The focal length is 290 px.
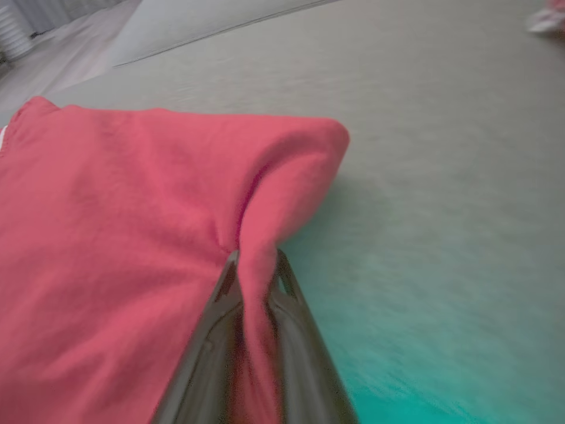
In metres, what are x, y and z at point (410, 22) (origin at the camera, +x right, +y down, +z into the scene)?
(0.091, -0.136, 0.225)

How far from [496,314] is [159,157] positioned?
132mm

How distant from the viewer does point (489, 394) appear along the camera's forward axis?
81mm

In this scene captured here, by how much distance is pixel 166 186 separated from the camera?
0.369ft

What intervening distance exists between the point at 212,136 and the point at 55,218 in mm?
71

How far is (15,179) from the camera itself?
5.12 inches

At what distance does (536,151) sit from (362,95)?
0.083 m

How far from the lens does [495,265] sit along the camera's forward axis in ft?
0.332

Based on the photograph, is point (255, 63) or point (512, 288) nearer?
point (512, 288)

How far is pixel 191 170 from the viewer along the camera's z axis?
11.2cm

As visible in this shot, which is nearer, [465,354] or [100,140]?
[465,354]

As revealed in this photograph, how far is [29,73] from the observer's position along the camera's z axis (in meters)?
1.919

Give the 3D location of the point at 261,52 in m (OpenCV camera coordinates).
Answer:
(-0.017, -0.123, 0.233)

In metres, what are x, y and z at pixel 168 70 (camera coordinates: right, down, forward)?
(-0.098, -0.121, 0.249)

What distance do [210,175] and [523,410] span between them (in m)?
0.117

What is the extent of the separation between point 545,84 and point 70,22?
4.059m

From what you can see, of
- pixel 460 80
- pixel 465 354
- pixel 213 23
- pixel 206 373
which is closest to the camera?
pixel 206 373

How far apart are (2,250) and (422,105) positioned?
201 millimetres

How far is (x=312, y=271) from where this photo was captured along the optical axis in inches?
4.25

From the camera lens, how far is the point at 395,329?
0.305ft

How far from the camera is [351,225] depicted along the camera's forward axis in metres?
0.117

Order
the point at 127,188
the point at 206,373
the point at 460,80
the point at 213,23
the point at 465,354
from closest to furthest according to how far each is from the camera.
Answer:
the point at 206,373, the point at 465,354, the point at 127,188, the point at 460,80, the point at 213,23
